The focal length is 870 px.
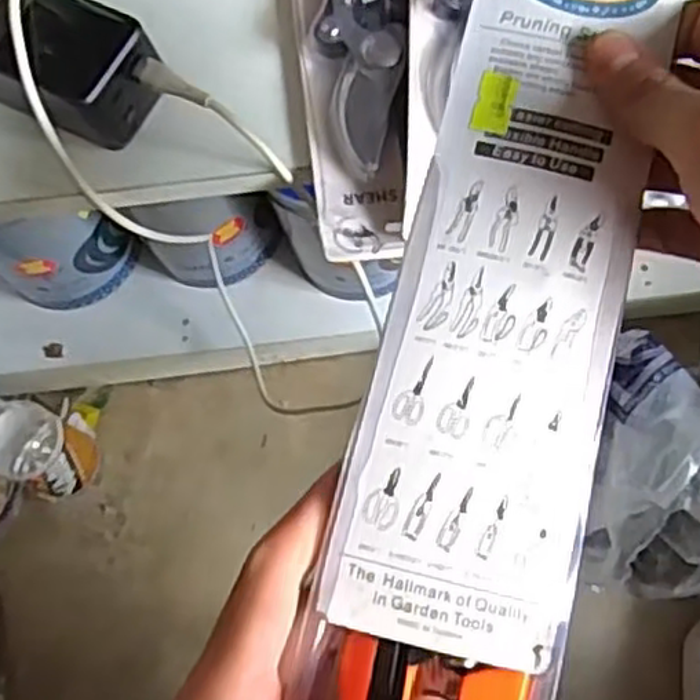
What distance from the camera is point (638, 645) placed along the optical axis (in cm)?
66.7

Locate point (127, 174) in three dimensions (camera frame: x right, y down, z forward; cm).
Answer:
(-11.4, -9.2, 46.4)

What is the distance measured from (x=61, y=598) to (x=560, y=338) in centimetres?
64.1

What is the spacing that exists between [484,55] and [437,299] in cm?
8.2

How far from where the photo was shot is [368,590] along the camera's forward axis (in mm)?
251

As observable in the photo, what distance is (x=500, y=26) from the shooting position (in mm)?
271

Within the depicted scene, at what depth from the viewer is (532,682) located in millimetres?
248

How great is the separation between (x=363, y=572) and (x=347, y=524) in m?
0.014

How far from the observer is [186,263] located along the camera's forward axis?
0.744m

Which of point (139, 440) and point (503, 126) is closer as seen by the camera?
point (503, 126)

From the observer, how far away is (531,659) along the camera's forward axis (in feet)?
0.800

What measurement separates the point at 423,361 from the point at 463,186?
0.056 metres

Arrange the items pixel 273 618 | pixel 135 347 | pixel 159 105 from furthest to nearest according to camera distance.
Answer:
pixel 135 347 > pixel 159 105 > pixel 273 618

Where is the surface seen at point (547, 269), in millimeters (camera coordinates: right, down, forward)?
(60, -24, 256)

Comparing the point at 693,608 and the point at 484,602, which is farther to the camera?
the point at 693,608

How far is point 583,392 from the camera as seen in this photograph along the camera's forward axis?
252 mm

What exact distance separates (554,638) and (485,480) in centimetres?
4.7

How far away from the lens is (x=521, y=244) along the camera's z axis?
0.845 ft

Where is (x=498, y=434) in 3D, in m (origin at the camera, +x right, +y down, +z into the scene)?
(0.043, 0.024, 0.252)

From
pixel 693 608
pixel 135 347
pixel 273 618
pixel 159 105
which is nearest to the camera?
pixel 273 618

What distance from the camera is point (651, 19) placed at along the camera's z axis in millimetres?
267

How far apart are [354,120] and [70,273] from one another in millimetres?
366

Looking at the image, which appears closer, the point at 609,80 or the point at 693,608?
the point at 609,80
